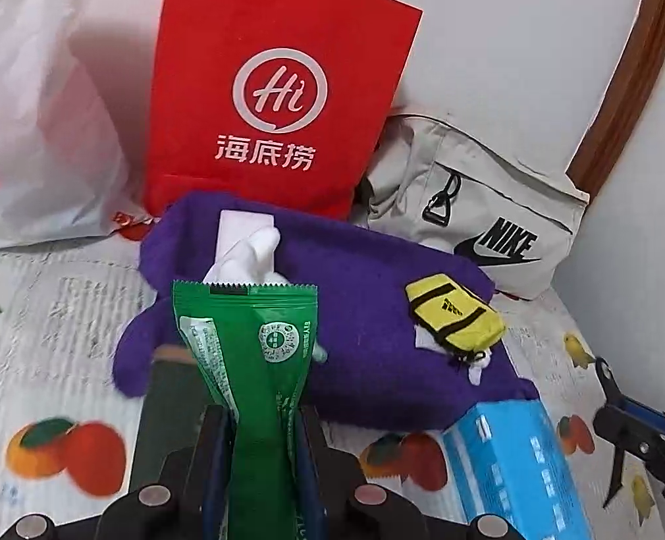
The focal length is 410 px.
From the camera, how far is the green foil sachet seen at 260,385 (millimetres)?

120 millimetres

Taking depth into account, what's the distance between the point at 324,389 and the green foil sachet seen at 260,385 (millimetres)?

156 millimetres

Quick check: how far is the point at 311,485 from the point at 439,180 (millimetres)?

415 millimetres

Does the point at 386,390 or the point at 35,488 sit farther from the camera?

The point at 386,390

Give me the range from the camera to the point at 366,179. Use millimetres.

458 millimetres

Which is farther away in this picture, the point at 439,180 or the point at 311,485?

The point at 439,180

